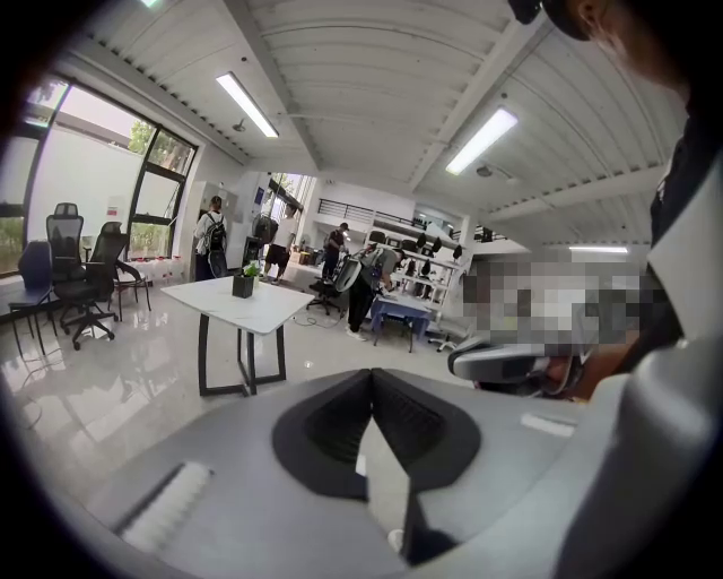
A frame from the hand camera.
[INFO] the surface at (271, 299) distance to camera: 0.958 m
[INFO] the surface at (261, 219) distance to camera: 4.091 m
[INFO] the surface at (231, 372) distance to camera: 1.107 m
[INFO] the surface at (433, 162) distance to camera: 1.952 m
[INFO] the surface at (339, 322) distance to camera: 2.797 m
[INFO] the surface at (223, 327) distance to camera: 1.644 m
